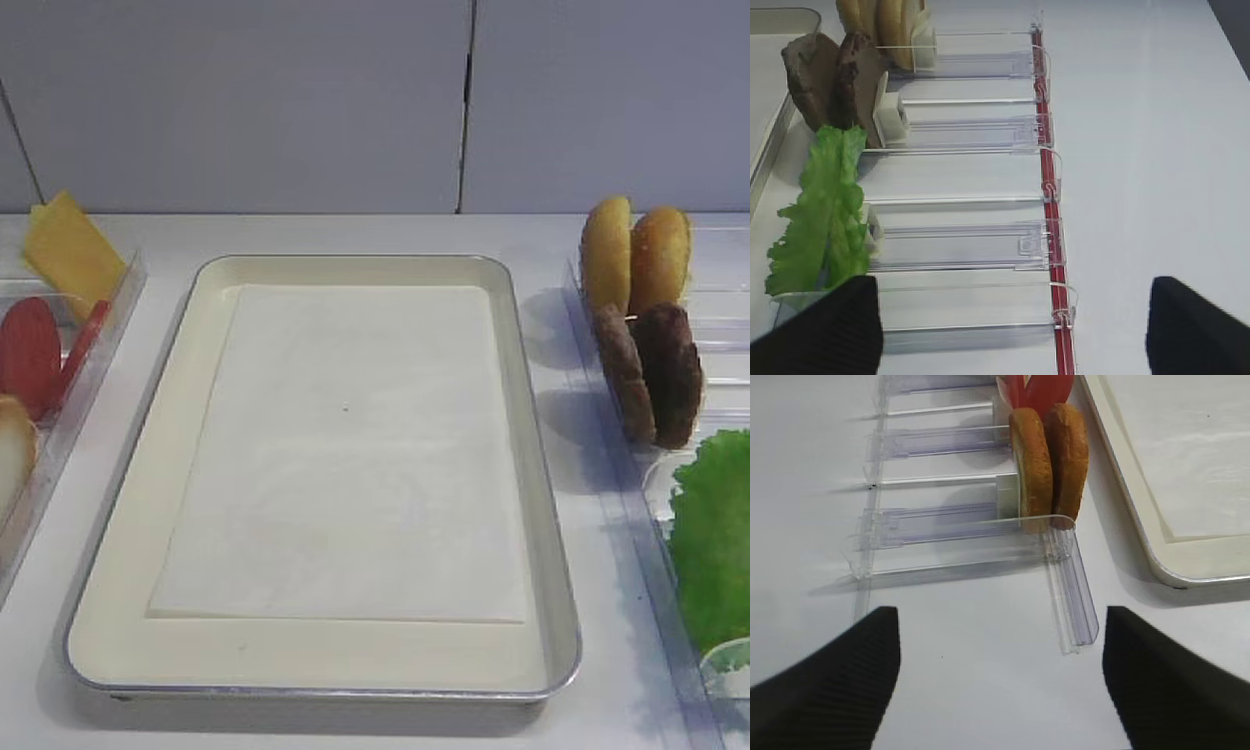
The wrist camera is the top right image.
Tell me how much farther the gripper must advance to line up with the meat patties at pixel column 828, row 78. 25.1 centimetres
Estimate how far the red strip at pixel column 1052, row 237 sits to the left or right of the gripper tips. right 2.8 centimetres
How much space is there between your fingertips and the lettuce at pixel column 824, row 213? 17.7 centimetres
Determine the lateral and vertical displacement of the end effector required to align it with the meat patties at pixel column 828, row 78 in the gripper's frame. left 13.7 centimetres and up 2.6 centimetres
